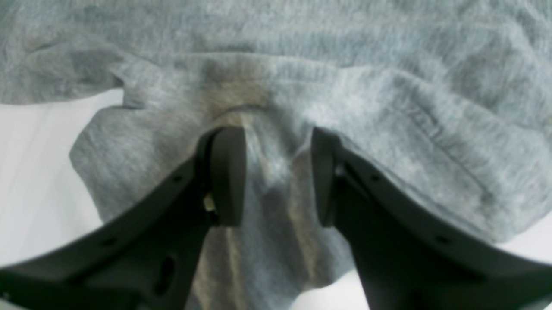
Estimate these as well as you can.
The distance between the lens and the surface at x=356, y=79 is 116 mm.
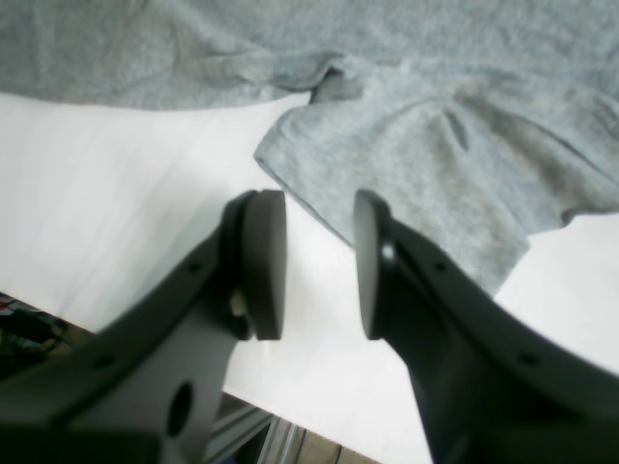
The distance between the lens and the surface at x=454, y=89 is 231 mm.
